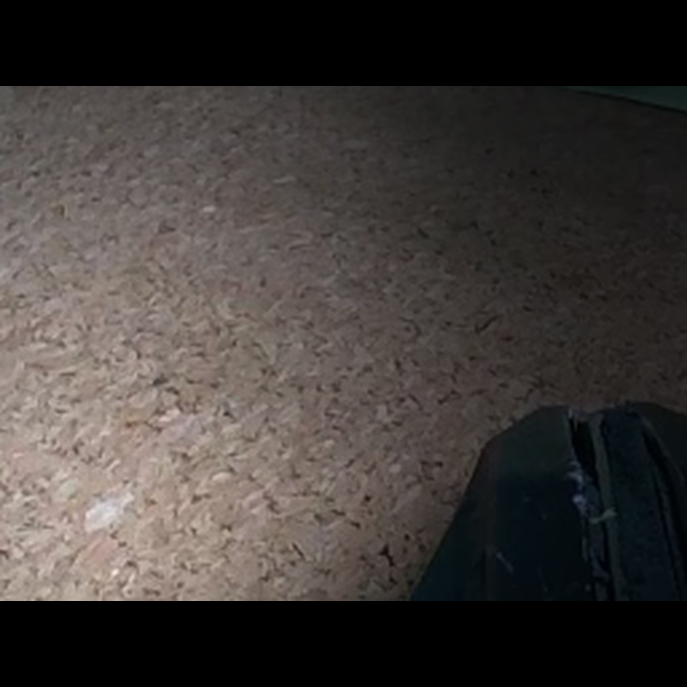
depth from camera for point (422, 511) 11.2 cm.
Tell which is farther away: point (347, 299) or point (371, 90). Point (371, 90) is the more distant one.
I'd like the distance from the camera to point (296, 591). 10.6 cm.
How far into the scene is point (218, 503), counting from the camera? Looks like 11.5 cm.
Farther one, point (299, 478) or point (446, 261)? Point (446, 261), by depth.
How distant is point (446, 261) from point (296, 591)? It comes to 5.4 cm.
